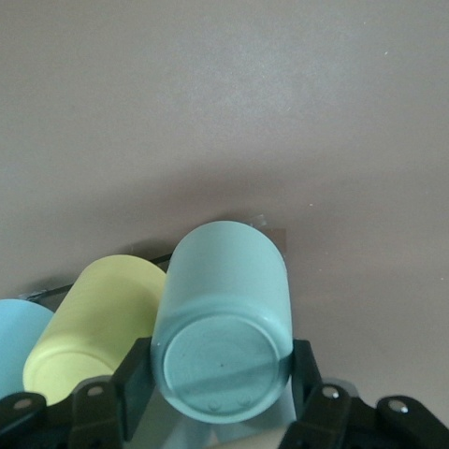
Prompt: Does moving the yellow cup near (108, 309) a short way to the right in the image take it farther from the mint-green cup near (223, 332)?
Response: No

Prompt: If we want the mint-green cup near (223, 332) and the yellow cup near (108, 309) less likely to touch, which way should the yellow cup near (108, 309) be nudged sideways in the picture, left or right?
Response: Left

